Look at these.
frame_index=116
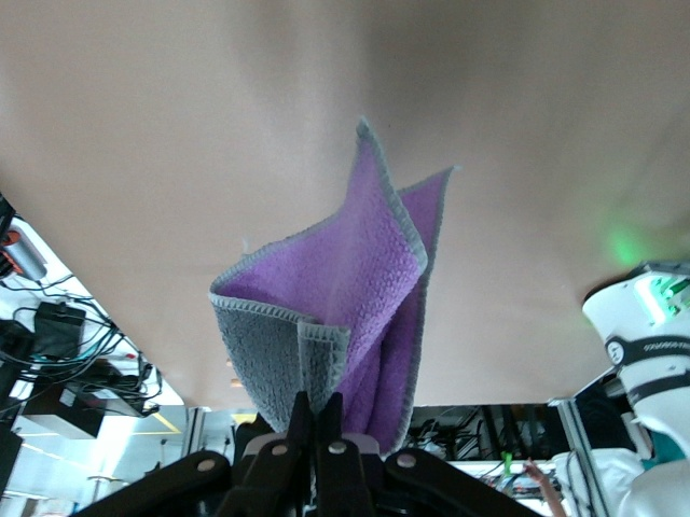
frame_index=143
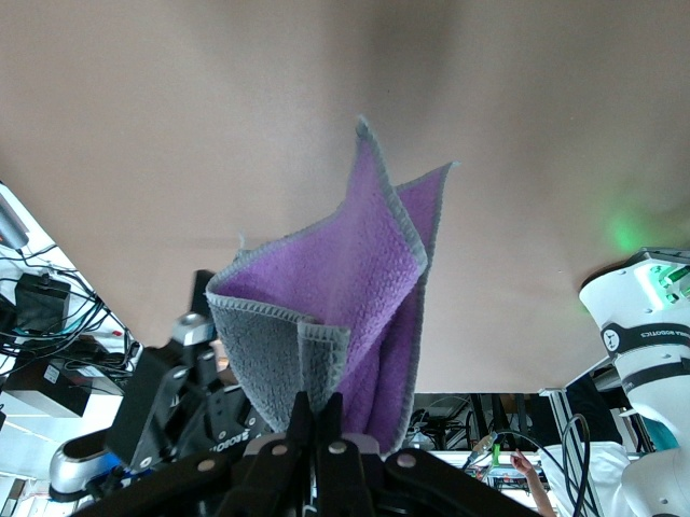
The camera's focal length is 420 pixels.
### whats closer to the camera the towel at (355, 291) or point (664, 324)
The towel at (355, 291), it seems.

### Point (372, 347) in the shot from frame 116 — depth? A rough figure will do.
I'd estimate 7 inches.

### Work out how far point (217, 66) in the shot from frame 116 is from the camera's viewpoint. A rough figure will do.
Roughly 17 inches.

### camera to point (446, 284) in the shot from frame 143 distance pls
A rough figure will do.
About 31 inches from the camera.

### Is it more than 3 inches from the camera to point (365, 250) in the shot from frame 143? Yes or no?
Yes.

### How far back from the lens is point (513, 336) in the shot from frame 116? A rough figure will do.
Around 37 inches.

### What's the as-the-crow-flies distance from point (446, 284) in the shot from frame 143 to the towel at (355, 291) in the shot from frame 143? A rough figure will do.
Estimated: 26 inches.

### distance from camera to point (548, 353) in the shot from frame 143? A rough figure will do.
42 inches from the camera.

